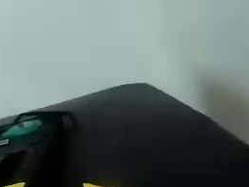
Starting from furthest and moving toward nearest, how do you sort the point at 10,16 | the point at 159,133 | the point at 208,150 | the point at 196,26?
1. the point at 196,26
2. the point at 10,16
3. the point at 159,133
4. the point at 208,150

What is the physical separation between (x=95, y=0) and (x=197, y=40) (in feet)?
1.05

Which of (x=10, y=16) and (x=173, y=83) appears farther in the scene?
(x=173, y=83)

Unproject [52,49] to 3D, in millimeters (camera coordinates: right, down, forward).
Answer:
(-192, -122, 522)

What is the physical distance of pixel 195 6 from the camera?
1.836 ft

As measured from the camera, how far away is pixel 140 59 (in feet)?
1.87

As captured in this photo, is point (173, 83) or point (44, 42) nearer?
point (44, 42)

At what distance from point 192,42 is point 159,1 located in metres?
0.15

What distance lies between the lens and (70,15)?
510mm

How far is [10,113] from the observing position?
539 millimetres

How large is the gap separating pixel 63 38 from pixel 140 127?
1.297 ft

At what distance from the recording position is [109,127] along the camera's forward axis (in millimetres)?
232

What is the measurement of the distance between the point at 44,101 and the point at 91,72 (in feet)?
0.53

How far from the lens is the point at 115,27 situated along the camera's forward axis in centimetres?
53.8

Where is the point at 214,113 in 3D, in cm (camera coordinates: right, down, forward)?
(31.7, 6.5, 65.3)

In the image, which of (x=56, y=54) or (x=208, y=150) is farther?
(x=56, y=54)

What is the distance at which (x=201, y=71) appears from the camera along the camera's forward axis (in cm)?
61.0

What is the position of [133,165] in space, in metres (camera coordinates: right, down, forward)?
(0.009, 0.052, 0.144)

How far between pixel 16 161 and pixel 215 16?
0.65 metres

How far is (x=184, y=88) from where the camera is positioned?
0.61 m

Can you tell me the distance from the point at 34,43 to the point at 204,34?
1.677ft

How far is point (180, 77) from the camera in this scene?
1.974 feet

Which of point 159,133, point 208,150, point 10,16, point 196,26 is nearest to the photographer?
point 208,150
